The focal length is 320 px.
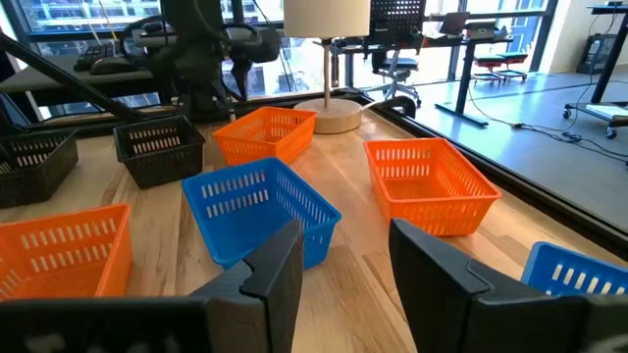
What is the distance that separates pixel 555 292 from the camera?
206mm

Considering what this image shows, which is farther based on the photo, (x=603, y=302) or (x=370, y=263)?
(x=370, y=263)

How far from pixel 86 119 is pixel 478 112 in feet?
10.80

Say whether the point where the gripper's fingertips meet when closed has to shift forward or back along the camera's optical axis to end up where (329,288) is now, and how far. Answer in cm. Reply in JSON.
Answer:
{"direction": "forward", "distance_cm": 16.6}

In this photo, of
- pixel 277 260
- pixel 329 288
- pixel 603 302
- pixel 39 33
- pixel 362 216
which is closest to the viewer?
pixel 603 302

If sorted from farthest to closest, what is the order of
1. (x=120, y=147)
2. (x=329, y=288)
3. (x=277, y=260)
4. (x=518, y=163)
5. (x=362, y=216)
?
1. (x=518, y=163)
2. (x=120, y=147)
3. (x=362, y=216)
4. (x=329, y=288)
5. (x=277, y=260)

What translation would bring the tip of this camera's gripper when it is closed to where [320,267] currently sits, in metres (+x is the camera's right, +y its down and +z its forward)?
(-0.010, 0.065, 0.188)

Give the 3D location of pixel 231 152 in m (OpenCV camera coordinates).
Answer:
(-0.133, -0.038, 0.481)

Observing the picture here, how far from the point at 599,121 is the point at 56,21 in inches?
199.63

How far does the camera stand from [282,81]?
296.8 cm

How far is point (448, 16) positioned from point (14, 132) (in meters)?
3.08

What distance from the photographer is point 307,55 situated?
9.508 ft

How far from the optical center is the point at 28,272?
11.40 inches

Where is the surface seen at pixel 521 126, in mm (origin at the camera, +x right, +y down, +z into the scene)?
(1824, -456, 2854)

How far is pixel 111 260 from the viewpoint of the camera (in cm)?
23.7

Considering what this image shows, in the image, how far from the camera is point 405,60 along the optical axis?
335.7 cm

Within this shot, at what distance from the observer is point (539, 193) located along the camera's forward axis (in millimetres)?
378

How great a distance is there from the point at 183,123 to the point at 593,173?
2.62 metres

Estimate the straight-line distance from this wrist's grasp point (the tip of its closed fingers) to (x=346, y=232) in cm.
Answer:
23.5

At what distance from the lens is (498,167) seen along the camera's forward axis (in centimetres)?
43.8

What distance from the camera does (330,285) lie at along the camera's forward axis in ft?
0.91

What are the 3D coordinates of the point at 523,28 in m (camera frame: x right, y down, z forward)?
(2.345, -1.709, 3.624)

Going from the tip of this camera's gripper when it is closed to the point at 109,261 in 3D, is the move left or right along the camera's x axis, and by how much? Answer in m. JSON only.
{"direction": "left", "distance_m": 0.167}

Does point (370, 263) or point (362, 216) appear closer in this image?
point (370, 263)

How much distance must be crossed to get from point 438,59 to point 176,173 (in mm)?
3798

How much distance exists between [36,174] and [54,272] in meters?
0.18

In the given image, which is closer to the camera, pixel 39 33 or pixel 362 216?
pixel 362 216
